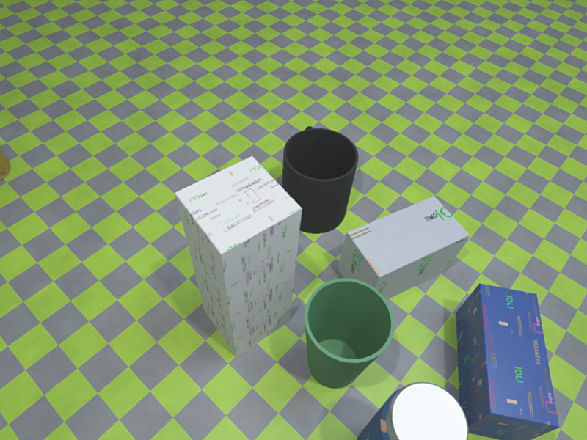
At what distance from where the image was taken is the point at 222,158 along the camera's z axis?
0.653 m

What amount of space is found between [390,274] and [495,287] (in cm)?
10.9

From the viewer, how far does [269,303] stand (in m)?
0.429

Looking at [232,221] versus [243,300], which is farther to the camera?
[243,300]

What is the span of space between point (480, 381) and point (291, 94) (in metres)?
0.531

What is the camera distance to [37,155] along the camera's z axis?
63.9cm

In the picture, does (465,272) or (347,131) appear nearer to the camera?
(465,272)

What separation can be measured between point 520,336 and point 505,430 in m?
0.088

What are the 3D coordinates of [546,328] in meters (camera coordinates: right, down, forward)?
(0.296, 0.127, 0.514)

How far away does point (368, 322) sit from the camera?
433mm

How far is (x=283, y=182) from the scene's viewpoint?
0.547 meters

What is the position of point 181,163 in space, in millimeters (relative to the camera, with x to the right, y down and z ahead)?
(-164, -83, 644)

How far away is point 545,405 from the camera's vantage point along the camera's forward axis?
38.9 cm

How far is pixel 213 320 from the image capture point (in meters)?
0.481

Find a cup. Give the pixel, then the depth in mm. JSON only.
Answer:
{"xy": [345, 330], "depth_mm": 470}

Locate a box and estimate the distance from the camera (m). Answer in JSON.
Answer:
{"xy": [504, 365], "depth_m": 0.409}

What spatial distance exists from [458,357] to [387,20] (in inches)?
28.15

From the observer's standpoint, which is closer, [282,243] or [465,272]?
[282,243]

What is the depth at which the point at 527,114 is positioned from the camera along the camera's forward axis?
2.471 feet
